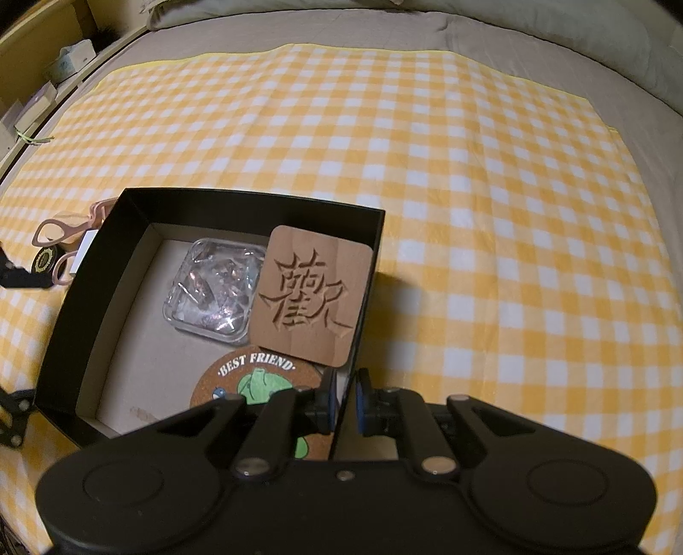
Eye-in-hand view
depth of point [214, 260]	0.225 m
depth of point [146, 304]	0.219 m
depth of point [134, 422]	0.180 m
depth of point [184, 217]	0.209 m
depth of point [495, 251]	0.229 m
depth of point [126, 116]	0.350 m
